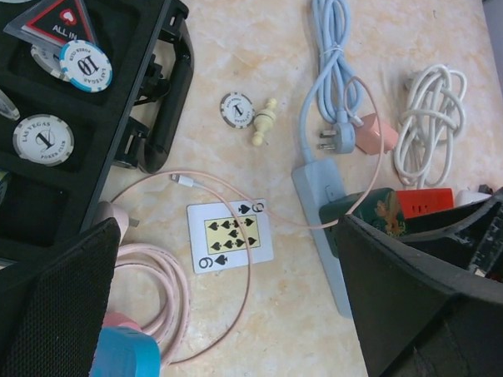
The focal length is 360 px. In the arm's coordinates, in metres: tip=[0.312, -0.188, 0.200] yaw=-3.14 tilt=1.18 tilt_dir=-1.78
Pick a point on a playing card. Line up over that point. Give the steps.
Playing card: at (217, 241)
Spot straight below the gripper: (135, 248)
Offset right in the image ≈ 0.080 m
Offset up in the image ≈ 0.011 m
Image right, in the arm's axes = (cos(yaw), sin(yaw)) = (cos(-3.14), sin(-3.14)) = (-1.000, -0.002)
Image up, in the arm's axes = (-sin(yaw), cos(yaw)) = (0.002, -1.000)
Move = offset right × image right + offset up × image up = 0.080 × (-1.000, -0.002) + 0.011 × (0.002, -1.000) = (-0.080, -0.011) m
New position = tip + move = (0.312, -0.188) + (-0.080, -0.011) = (0.232, -0.199) m
Length of the move = √((-0.080)² + (-0.011)²) = 0.081 m
Lined up before moving (within 0.02 m)? 0.081 ≥ 0.02, so no
